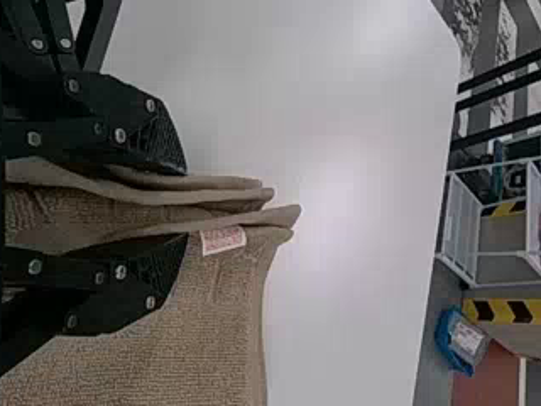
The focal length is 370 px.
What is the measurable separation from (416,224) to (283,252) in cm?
21.3

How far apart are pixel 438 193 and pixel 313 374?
0.31 m

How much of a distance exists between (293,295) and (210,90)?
18.7cm

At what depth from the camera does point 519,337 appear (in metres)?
1.97

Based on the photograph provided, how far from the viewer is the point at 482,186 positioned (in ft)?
7.46

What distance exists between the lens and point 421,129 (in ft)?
1.62

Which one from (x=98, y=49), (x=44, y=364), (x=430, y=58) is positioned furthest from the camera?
(x=430, y=58)

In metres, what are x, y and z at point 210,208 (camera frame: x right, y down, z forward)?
(-0.042, 0.004, 0.267)

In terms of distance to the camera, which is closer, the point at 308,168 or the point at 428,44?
the point at 308,168

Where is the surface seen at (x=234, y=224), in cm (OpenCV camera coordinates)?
(-2.5, 1.5, 26.3)

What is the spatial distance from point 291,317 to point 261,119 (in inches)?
6.97

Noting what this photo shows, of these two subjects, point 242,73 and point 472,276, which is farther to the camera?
point 472,276

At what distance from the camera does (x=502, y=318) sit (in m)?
1.82

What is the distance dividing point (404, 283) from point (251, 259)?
0.22 m

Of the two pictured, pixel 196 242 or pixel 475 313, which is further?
pixel 475 313

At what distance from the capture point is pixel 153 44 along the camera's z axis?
0.952 ft

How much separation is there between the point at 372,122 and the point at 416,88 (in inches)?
5.17

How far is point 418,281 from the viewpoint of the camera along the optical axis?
0.43 metres

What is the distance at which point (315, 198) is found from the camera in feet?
1.17

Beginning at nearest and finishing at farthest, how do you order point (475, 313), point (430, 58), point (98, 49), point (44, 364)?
point (44, 364) → point (98, 49) → point (430, 58) → point (475, 313)

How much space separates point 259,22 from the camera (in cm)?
35.7

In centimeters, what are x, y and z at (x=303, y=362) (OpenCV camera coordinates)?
(2.8, 13.6, 31.1)

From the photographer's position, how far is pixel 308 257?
338 millimetres
